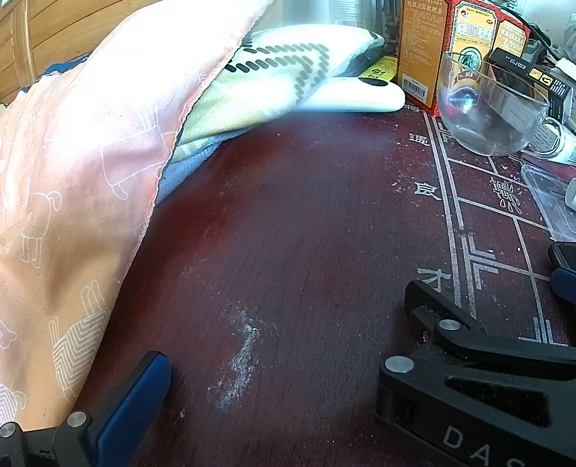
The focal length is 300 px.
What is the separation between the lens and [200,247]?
12.1cm

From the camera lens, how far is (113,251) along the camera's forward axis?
9.1 centimetres

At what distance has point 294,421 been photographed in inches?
3.08

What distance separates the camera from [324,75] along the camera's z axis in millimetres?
161

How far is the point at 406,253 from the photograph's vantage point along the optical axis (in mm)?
122

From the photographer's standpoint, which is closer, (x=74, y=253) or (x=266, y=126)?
(x=74, y=253)

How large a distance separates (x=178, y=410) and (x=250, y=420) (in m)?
0.024

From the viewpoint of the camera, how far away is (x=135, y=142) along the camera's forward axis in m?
0.093

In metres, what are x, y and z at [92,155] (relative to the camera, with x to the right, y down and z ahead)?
(-0.066, -0.029, 0.083)

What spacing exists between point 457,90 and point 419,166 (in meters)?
0.068

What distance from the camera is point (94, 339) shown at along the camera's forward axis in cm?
8.3

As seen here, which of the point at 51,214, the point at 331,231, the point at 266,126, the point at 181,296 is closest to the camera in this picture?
the point at 51,214

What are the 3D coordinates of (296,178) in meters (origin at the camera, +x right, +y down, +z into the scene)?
(0.004, -0.028, 0.151)

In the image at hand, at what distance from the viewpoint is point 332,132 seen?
0.602ft

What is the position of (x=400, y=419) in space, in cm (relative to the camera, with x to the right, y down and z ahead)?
(2.7, 4.3, 5.7)

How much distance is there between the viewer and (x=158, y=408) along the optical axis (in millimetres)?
74

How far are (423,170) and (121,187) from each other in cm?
15.8

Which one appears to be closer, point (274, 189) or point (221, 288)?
point (221, 288)

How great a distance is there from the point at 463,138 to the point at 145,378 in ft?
0.779

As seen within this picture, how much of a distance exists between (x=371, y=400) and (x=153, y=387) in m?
0.069

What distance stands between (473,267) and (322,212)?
0.252 feet

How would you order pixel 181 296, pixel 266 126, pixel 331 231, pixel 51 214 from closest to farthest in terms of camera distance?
pixel 51 214
pixel 181 296
pixel 331 231
pixel 266 126

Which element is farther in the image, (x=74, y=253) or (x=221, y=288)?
(x=221, y=288)
